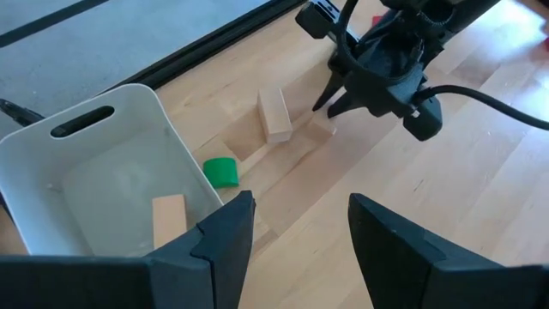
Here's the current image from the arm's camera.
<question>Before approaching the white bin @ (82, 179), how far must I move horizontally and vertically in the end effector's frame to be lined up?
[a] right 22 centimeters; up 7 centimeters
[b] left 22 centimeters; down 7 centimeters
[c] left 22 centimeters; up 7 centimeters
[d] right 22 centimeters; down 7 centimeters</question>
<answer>b</answer>
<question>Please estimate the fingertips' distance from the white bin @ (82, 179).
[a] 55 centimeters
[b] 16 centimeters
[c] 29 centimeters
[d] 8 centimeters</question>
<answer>c</answer>
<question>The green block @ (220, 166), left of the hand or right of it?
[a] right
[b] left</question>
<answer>b</answer>
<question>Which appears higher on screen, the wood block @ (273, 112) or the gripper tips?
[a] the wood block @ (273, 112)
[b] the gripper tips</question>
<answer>a</answer>
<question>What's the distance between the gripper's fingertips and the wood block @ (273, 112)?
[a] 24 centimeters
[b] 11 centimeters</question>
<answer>a</answer>
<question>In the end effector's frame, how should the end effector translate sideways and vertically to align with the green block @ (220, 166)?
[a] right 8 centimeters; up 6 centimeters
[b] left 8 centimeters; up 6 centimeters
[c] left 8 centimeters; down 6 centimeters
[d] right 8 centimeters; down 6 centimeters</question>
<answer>c</answer>
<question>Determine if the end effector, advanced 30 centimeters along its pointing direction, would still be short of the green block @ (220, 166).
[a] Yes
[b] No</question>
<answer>b</answer>
